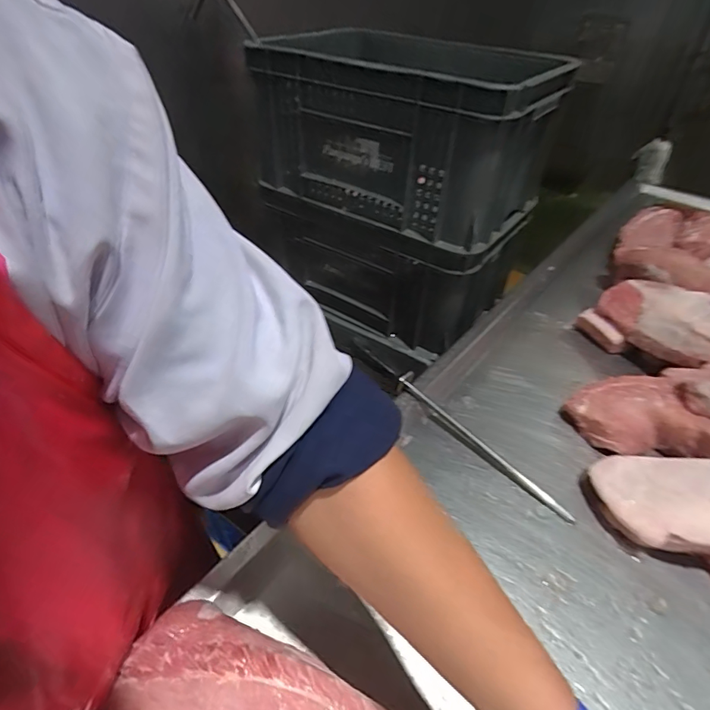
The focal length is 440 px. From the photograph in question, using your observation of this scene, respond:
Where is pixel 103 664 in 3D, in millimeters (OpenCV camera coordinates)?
(-198, 244, 350)

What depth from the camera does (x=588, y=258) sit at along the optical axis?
114.8 cm

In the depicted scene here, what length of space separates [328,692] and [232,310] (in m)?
0.34

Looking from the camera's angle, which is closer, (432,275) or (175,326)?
(175,326)

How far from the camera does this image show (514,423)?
705 millimetres

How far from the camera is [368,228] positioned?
0.82 m

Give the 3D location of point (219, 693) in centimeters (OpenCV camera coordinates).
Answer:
(-11.3, 28.3, 37.1)

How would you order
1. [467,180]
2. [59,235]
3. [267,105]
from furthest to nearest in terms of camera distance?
[267,105] → [467,180] → [59,235]

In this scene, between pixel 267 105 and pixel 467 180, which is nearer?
pixel 467 180

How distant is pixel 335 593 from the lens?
0.49 m

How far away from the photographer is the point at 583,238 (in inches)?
47.56

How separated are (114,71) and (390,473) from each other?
0.855ft

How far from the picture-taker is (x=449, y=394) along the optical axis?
73.4 centimetres

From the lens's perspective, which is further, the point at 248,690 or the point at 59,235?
the point at 248,690

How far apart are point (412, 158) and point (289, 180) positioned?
0.979ft

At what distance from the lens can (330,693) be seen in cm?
37.3

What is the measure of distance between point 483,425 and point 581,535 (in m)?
0.20

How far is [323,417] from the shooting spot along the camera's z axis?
0.920 ft

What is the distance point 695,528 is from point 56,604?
629mm

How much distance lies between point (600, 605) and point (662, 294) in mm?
574

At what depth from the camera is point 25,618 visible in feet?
0.82

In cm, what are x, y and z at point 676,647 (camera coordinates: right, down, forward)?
(35.1, 31.9, 48.3)

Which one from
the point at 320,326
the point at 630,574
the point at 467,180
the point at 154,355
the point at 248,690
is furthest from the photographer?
the point at 467,180
